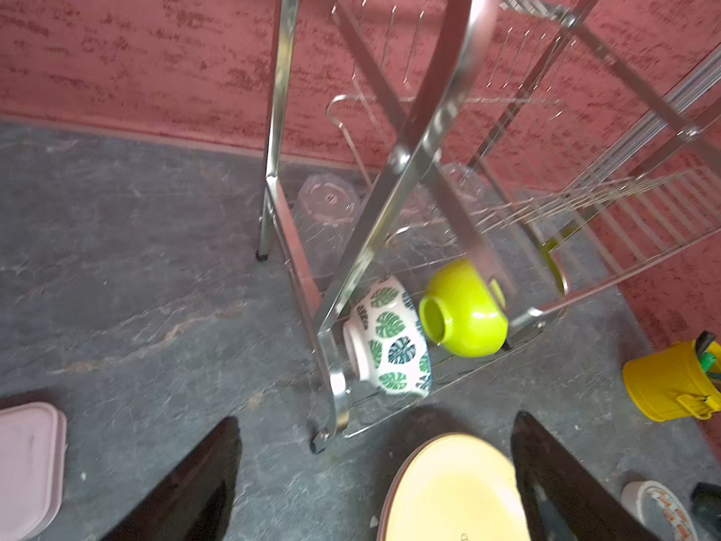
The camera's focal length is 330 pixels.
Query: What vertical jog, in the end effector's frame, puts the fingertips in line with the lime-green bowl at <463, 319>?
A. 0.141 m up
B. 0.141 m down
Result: B
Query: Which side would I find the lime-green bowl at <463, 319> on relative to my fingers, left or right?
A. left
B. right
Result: B
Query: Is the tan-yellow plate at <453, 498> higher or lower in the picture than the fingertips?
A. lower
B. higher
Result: A
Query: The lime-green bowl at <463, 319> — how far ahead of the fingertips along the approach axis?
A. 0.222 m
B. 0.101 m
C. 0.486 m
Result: A
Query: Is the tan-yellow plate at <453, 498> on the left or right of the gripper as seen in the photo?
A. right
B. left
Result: A
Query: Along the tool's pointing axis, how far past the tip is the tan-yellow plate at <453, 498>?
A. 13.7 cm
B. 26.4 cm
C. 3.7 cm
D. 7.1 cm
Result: A
